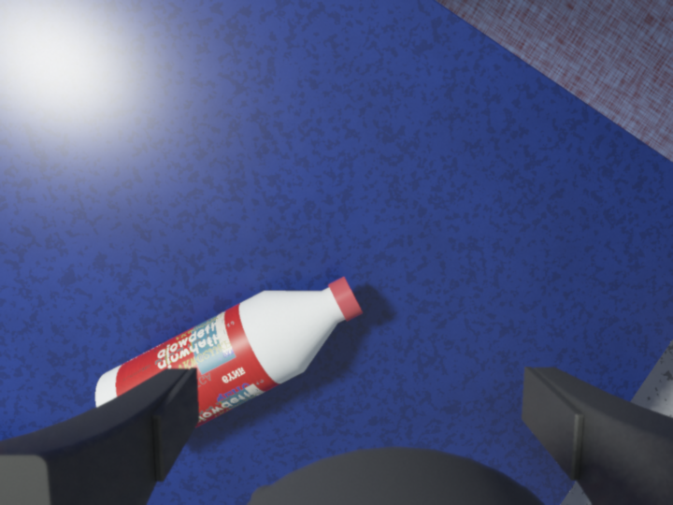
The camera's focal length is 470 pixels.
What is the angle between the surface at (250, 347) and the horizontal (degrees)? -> 16 deg
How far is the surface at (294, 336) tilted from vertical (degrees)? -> 62 deg
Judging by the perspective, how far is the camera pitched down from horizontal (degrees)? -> 79 deg
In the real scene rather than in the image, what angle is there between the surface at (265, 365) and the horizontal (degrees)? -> 11 deg
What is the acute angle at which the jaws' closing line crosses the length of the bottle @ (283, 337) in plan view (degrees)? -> 27 deg
